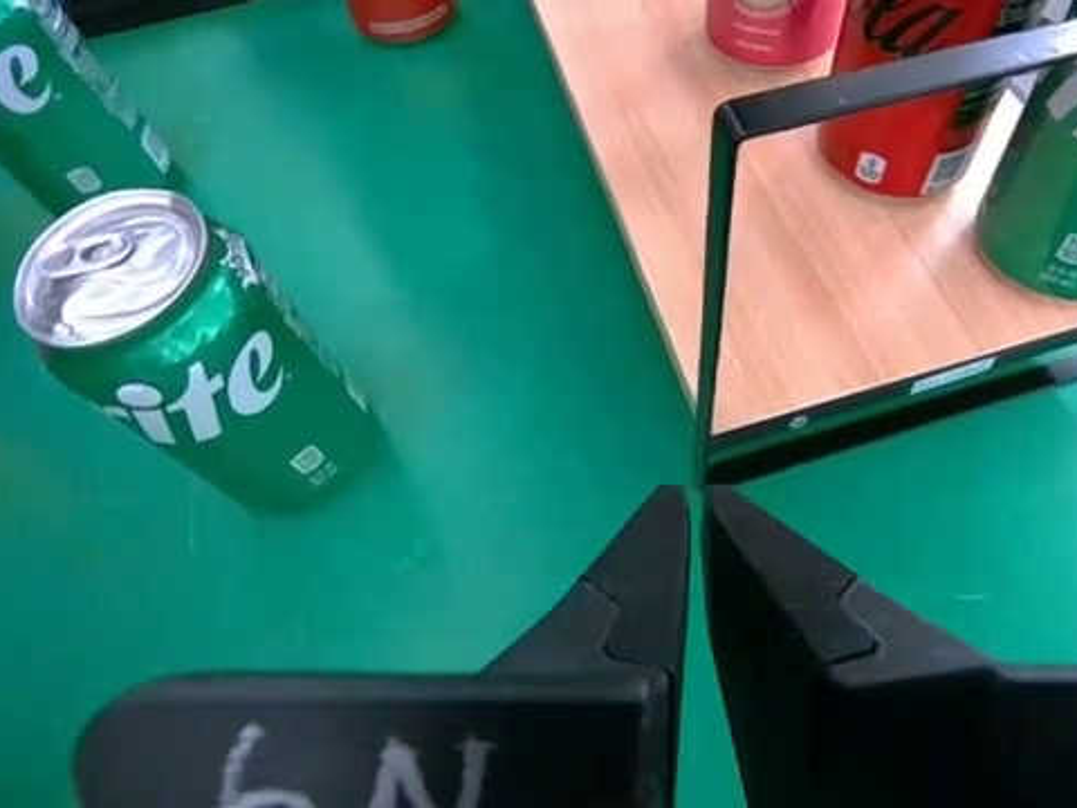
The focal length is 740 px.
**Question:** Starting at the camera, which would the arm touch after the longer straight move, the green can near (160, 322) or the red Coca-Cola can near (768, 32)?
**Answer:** The red Coca-Cola can.

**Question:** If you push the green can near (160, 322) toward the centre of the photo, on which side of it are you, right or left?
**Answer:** Left.

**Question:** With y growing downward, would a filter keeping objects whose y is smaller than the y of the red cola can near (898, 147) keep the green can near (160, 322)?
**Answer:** No.

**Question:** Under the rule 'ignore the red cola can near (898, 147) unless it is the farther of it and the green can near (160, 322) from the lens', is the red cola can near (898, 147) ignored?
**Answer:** No.

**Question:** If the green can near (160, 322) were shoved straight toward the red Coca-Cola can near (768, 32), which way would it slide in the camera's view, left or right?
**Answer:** Right.

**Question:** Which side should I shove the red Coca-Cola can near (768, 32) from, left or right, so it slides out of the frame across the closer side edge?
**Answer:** Left.

